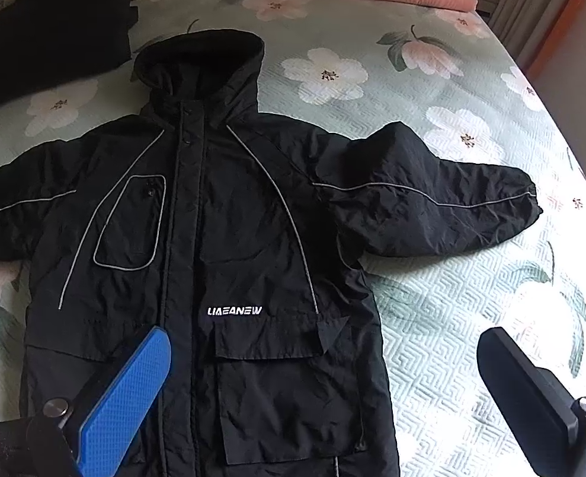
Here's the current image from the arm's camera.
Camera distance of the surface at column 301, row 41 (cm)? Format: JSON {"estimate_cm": 78.7}
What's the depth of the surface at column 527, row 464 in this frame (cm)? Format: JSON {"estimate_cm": 41.1}
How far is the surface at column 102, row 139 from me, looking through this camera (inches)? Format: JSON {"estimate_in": 22.3}
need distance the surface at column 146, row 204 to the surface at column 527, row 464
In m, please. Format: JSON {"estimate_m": 0.738}
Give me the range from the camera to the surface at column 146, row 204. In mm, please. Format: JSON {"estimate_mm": 538}
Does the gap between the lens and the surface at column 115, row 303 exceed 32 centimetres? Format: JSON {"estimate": true}
